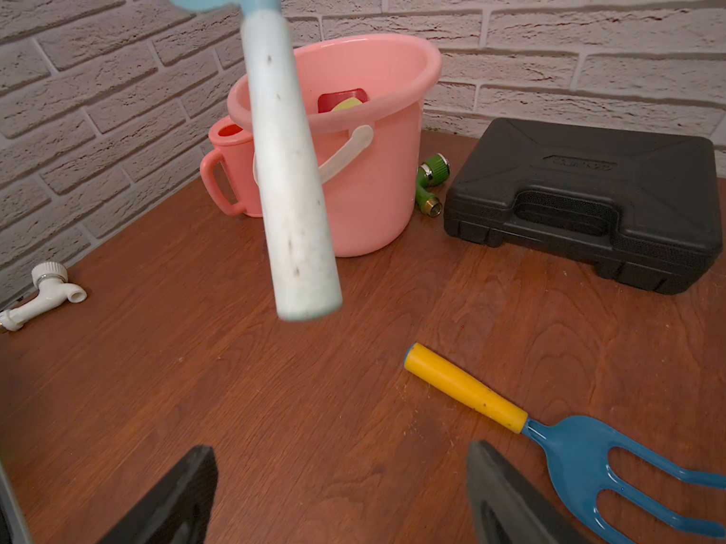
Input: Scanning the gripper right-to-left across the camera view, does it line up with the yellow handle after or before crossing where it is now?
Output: before
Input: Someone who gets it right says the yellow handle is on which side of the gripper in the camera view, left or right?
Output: right
